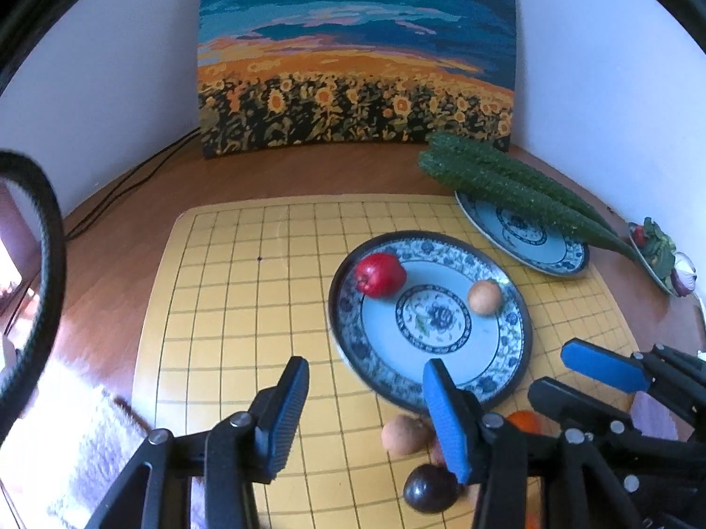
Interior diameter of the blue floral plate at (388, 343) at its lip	0.138 metres
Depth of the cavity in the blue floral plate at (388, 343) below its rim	0.012 metres
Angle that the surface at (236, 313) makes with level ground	1 deg
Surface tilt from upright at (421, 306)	88 deg
